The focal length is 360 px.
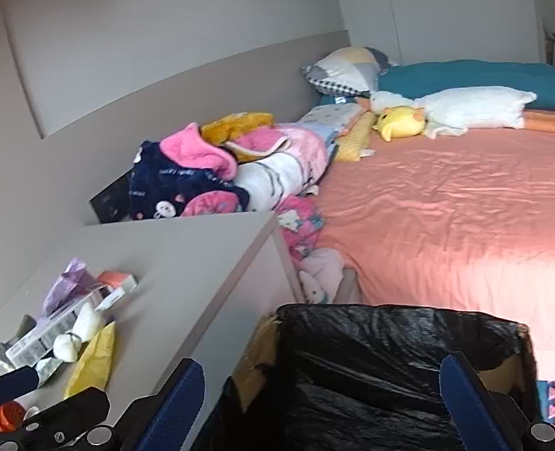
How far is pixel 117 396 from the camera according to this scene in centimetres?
27.3

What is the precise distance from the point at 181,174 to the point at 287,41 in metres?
1.24

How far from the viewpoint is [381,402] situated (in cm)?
44.4

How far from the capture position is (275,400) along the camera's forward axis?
434 mm

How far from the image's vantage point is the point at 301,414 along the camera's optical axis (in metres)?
0.45

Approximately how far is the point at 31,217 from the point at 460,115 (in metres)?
1.50

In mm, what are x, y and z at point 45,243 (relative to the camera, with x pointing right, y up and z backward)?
(-482, -21, -626)

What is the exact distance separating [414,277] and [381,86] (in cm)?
130.4

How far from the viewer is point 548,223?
0.70m

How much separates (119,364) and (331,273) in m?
0.54

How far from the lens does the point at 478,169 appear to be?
101.8 cm

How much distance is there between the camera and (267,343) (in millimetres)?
432

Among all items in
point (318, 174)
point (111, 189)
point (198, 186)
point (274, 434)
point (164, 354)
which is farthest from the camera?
point (318, 174)

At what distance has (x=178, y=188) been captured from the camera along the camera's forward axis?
71.7 centimetres

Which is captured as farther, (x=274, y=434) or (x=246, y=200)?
(x=246, y=200)

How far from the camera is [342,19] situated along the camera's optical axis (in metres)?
2.46

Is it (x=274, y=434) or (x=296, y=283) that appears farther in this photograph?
(x=296, y=283)

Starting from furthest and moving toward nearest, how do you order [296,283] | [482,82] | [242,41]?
1. [482,82]
2. [242,41]
3. [296,283]

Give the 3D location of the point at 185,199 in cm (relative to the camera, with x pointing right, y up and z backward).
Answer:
(-18.7, 5.5, -71.3)

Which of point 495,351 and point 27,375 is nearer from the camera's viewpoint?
point 27,375

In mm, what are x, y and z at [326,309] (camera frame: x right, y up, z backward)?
(59, -102, -422)

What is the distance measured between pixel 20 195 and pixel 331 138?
1053 millimetres

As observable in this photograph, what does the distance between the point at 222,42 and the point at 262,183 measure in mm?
676
